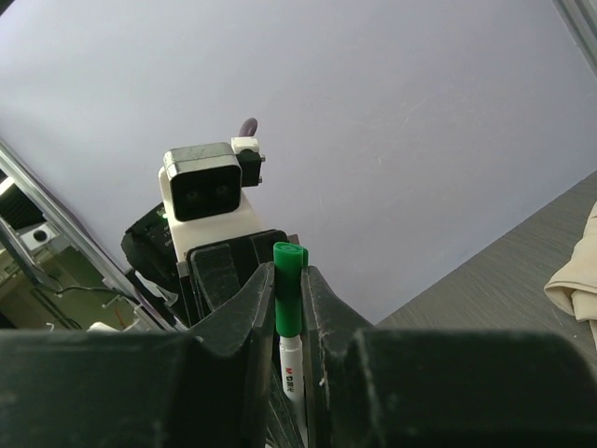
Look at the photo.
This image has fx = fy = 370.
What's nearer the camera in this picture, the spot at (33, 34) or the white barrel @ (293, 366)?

the white barrel @ (293, 366)

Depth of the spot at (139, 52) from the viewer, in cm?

69.3 cm

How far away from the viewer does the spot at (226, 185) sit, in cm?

22.3 cm

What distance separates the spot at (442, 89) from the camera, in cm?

70.5 cm

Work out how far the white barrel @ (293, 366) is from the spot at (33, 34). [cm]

83.5 cm

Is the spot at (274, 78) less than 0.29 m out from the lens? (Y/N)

N

